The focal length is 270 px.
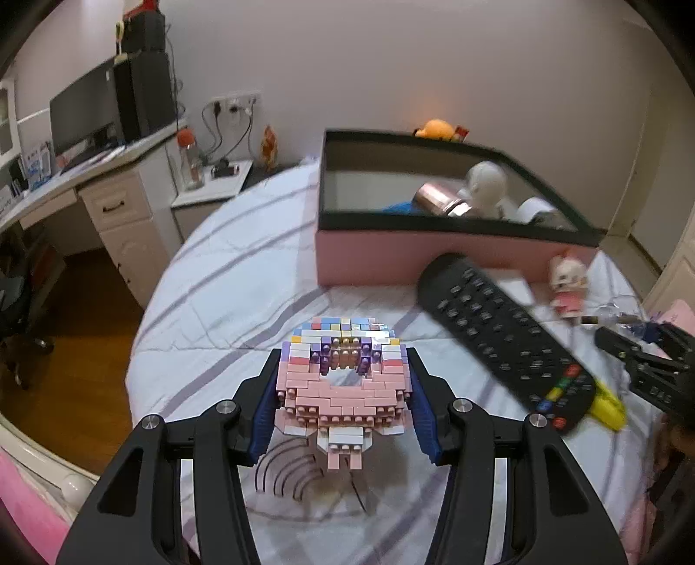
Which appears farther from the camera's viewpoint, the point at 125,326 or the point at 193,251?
the point at 125,326

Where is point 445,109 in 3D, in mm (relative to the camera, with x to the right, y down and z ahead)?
(528, -891, 1067)

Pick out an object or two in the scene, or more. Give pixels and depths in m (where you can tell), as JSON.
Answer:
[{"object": "brick donut", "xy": [343, 380]}, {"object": "bed", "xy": [226, 300], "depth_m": 0.172}]

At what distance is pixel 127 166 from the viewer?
0.582 metres

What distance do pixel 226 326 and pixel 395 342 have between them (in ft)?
0.356

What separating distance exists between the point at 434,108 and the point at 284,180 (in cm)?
118.7

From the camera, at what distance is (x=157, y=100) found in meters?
0.665

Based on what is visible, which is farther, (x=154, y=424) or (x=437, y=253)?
(x=437, y=253)

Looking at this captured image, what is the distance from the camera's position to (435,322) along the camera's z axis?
166 millimetres

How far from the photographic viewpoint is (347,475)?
99mm

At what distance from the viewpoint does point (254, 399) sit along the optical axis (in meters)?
0.078

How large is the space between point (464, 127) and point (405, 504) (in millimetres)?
1548

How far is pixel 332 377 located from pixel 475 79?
1529 mm

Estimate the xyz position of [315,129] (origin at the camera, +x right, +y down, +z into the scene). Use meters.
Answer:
(-0.121, -0.726, 1.094)

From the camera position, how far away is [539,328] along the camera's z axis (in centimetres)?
13.0

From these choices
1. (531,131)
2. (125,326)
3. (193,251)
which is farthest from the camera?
(531,131)

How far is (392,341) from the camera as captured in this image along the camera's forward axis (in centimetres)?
10.1

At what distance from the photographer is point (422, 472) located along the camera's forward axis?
0.327ft
